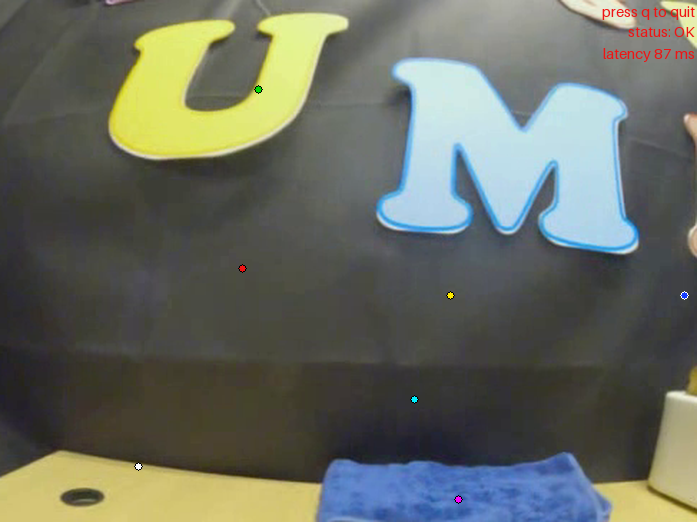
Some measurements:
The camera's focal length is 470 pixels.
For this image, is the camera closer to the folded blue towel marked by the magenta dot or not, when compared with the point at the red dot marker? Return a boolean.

True

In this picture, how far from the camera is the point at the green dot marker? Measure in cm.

64.7 centimetres.

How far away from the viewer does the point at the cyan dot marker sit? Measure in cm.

57.7 centimetres.

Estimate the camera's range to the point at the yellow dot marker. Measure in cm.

60.0 centimetres.

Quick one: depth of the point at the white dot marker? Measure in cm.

57.2 centimetres.

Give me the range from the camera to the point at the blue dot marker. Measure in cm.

58.4 centimetres.

